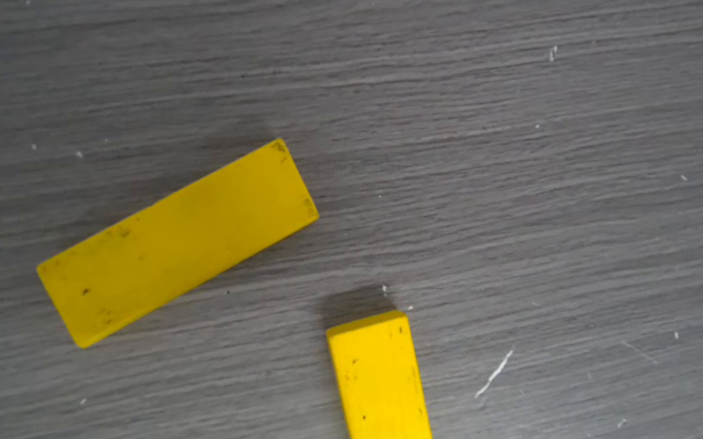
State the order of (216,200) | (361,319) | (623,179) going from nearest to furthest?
1. (216,200)
2. (361,319)
3. (623,179)

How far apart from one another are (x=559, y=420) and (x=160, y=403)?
158 millimetres

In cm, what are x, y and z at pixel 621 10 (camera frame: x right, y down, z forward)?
(11.0, -7.9, 19.6)

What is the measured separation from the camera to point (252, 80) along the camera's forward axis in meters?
0.17

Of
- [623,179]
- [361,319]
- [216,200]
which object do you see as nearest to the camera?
[216,200]

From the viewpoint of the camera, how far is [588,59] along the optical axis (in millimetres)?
192

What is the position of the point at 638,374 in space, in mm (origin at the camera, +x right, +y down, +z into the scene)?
(120, 62, 187)

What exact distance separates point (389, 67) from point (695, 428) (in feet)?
0.63

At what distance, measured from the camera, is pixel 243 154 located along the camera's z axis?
0.545 feet

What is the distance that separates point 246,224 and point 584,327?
0.14 metres

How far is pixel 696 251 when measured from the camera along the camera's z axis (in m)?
0.20

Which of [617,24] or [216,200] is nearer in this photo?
[216,200]

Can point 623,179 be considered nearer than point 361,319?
No

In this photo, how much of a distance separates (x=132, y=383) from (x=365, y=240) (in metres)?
0.10

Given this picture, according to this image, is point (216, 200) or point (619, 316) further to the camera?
point (619, 316)

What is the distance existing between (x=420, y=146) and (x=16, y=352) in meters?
0.16

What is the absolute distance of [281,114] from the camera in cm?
16.9

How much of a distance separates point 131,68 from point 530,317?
177 millimetres

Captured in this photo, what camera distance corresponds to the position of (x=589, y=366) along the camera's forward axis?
0.18m

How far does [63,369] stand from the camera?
150 mm

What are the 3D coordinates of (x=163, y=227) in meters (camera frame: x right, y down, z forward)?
(-0.063, 0.003, 0.145)

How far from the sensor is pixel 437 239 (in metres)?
0.18

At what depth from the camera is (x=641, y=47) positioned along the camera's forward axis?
196 mm
